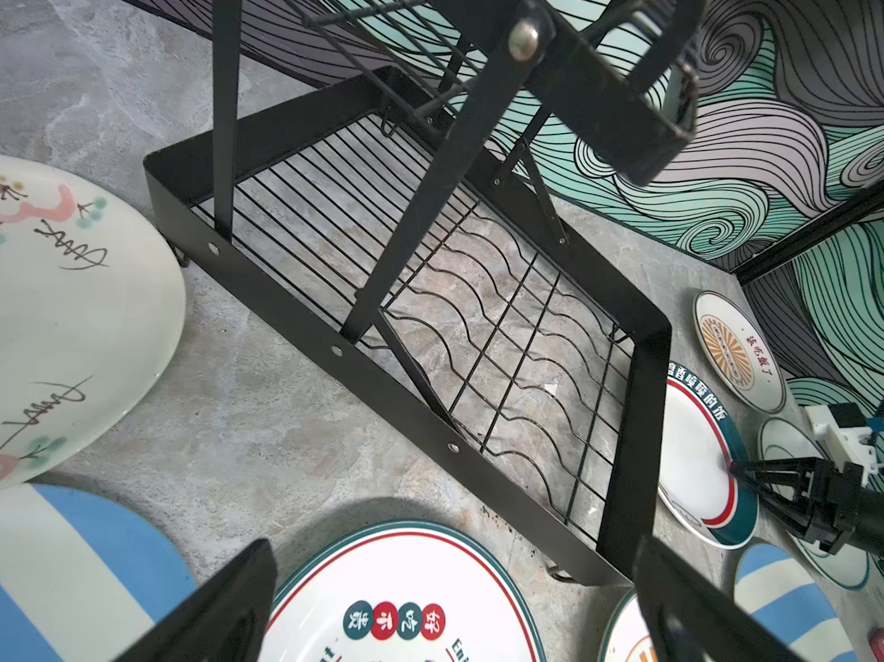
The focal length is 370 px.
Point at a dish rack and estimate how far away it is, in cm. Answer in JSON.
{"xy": [346, 204], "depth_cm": 36.1}
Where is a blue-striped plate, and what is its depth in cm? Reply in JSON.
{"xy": [58, 575], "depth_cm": 17.9}
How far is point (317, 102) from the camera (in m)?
0.333
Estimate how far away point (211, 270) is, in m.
0.253
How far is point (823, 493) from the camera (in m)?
0.373
